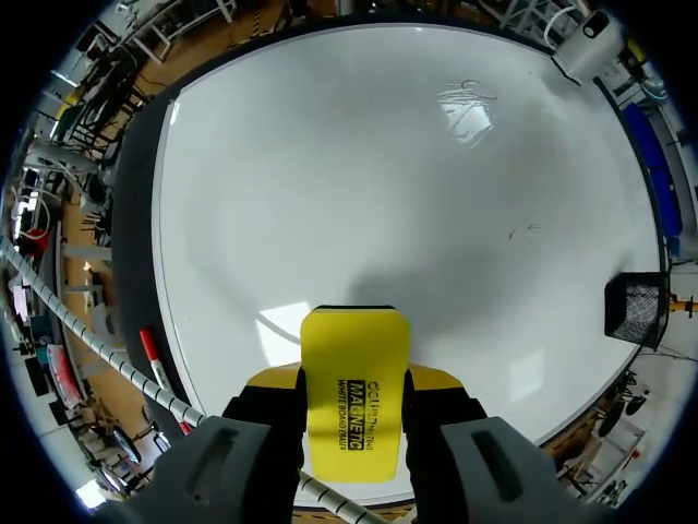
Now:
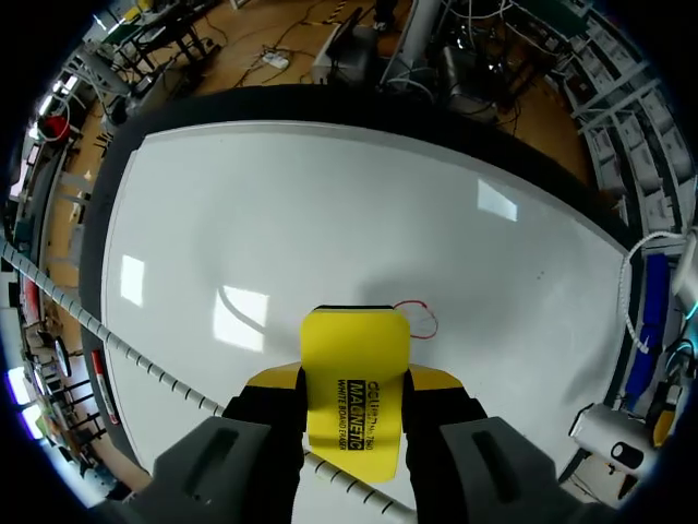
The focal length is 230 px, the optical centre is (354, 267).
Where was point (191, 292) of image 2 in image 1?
[297, 120]
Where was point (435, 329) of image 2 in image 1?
[494, 94]
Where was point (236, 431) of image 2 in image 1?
on the gripper
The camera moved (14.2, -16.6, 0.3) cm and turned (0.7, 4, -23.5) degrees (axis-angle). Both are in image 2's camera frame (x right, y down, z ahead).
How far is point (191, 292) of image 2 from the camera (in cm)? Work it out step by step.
Same point in image 1: (297, 120)
Lens distortion: too large to triangulate
Depth by eye ~ 17.1 cm
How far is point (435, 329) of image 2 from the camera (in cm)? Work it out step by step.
Same point in image 1: (494, 94)
Lens distortion: too large to triangulate
Depth by eye ~ 17.7 cm
